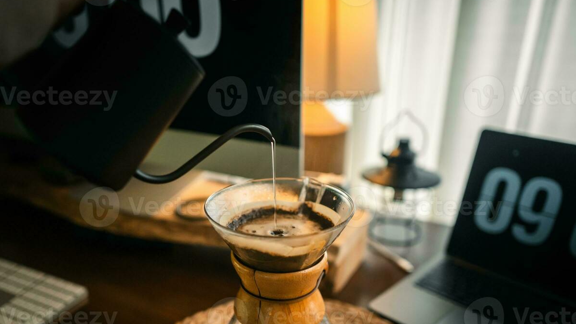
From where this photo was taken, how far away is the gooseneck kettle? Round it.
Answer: About 40 centimetres from the camera.
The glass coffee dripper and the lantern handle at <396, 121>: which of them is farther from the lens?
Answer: The lantern handle lies farther out.
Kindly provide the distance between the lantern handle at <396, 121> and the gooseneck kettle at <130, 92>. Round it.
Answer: roughly 53 centimetres
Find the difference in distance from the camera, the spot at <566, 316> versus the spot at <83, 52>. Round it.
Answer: Something like 20 centimetres.
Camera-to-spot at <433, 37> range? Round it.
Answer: The spot at <433, 37> sits about 103 centimetres away.
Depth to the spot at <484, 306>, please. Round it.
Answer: Looks like 62 centimetres.
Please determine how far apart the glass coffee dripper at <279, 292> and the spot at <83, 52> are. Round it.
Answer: approx 24 centimetres
